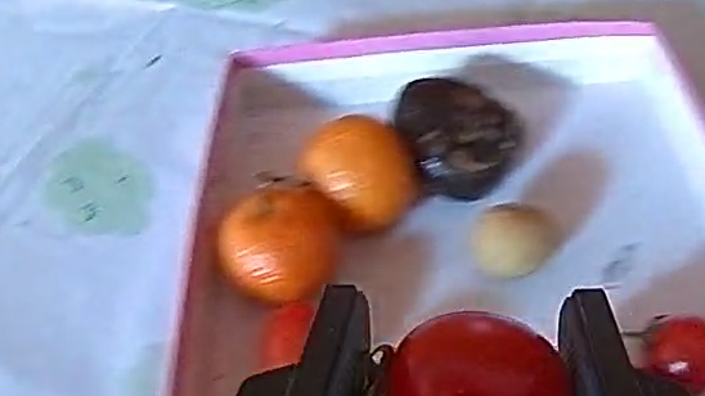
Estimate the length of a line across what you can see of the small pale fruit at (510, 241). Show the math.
Real size ≈ 3.0 cm
Endpoints: (470, 241), (560, 241)
Size in pixels = 560 - 470 = 90 px
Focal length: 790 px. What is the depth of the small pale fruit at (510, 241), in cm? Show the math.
Distance = focal length * real size / size in pixels = 790 * 3.0 / 90 = 26.3 cm
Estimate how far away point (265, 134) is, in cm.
33.1
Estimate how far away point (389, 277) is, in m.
0.272
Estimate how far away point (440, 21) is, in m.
0.402
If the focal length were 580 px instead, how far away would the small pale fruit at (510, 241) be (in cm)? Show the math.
Distance = focal length * real size / size in pixels = 580 * 3.0 / 90 = 19.3 cm
